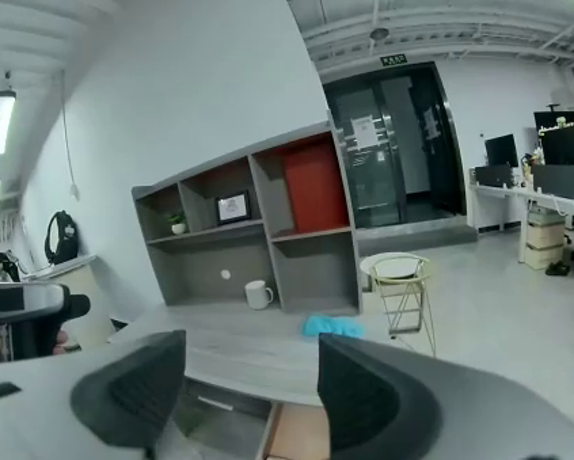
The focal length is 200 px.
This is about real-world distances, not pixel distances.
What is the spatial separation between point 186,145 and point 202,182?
0.638ft

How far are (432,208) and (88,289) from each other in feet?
14.235

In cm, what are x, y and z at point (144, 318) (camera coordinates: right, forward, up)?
(-66.2, 77.0, -42.4)

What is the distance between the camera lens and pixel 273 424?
395mm

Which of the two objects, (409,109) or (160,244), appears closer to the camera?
(160,244)

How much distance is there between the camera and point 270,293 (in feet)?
2.546

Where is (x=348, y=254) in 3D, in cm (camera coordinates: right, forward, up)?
(21.7, 72.0, -8.5)

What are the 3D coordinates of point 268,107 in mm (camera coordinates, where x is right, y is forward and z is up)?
(-58, 682, 446)

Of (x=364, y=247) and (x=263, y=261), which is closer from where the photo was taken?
(x=263, y=261)

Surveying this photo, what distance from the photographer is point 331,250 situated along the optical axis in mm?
738

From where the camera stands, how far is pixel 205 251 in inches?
35.13

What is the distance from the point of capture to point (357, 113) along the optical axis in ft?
9.891

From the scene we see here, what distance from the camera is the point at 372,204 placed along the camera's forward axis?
10.896 feet

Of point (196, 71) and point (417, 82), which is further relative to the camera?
point (417, 82)

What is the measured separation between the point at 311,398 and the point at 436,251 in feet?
9.602

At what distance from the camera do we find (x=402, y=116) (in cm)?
290.7

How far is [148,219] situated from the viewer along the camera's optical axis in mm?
849

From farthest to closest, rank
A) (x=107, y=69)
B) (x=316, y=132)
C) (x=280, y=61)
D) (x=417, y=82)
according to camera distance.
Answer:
(x=417, y=82) → (x=107, y=69) → (x=280, y=61) → (x=316, y=132)

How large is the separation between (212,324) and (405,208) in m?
3.375

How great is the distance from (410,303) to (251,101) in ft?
5.325

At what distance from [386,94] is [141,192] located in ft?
12.053

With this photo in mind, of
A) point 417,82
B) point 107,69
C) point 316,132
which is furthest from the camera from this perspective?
point 417,82

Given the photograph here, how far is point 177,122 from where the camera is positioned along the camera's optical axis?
2.576ft
